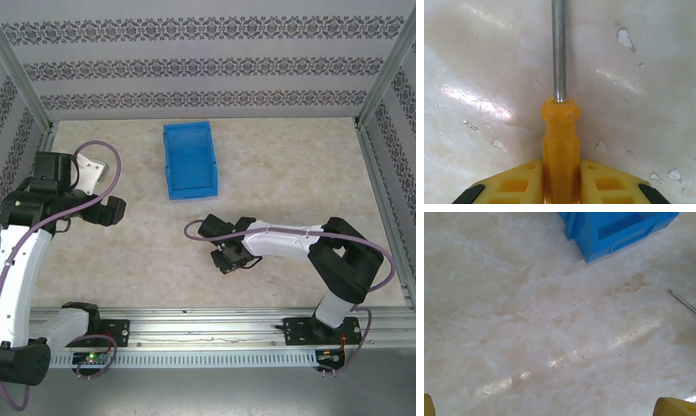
From the fingertips, how would one move along the gripper's axes to arrive at the bin seen at (619, 217)? right 0.133 metres, then up 0.073 metres, then forward 0.366 metres
Camera-to-screwdriver seen at (695, 310) range? about 0.363 metres
How far must I translate sideways so my jaws align with the screwdriver seen at (695, 310)? right 0.251 metres
